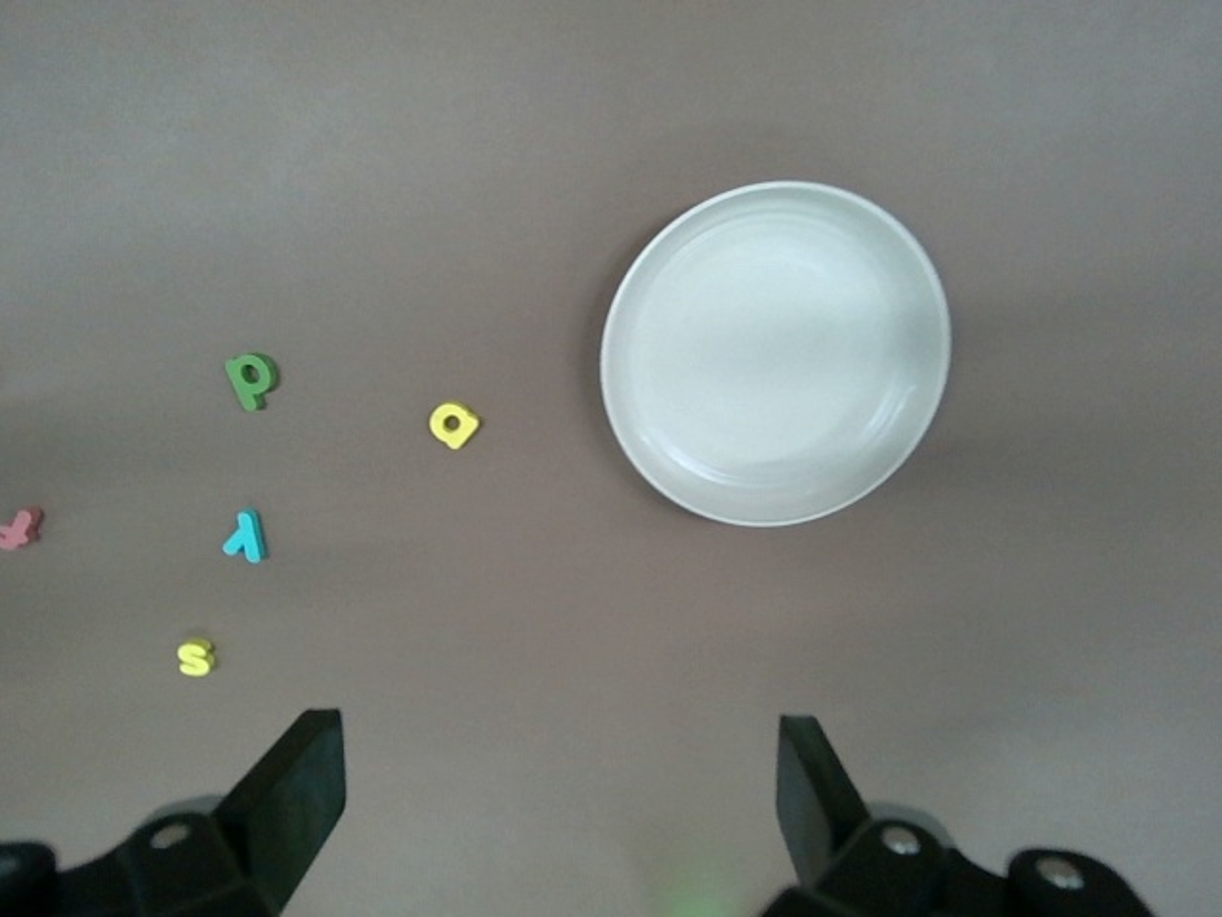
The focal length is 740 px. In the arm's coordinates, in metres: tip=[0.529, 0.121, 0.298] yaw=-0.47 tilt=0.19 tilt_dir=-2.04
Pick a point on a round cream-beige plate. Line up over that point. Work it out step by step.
Round cream-beige plate: pixel (667, 247)
Spot straight below the gripper: (591, 411)
Gap right in the image ≈ 0.044 m
Gap up in the image ≈ 0.096 m
Image right, in the arm's axes = (cos(yaw), sin(yaw)) = (cos(-0.47), sin(-0.47)) = (0.892, -0.453)
Image up, in the arm's axes = (-sin(yaw), cos(yaw)) = (0.453, 0.892)
Move = gap right × image right + gap up × image up = 0.044 × (0.892, -0.453) + 0.096 × (0.453, 0.892) = (0.083, 0.066) m
New position = tip + move = (0.529, 0.121) + (0.083, 0.066) = (0.612, 0.187) m
Length of the move = √(0.083² + 0.066²) = 0.106 m
Lined up before the move (within 0.02 m)? 0.106 ≥ 0.02, so no
